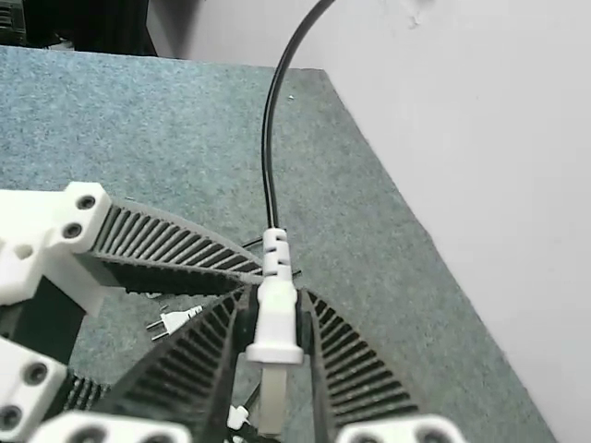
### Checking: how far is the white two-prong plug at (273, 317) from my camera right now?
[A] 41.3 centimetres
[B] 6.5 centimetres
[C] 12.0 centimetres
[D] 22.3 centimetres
C

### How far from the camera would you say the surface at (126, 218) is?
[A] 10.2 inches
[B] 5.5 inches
B

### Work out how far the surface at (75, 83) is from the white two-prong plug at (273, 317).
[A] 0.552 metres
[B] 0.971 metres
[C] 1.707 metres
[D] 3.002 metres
A

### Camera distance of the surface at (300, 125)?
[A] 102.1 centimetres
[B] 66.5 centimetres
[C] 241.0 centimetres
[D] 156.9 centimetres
B

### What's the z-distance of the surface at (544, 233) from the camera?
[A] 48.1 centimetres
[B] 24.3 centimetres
A

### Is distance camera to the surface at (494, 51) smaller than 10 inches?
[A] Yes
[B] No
B

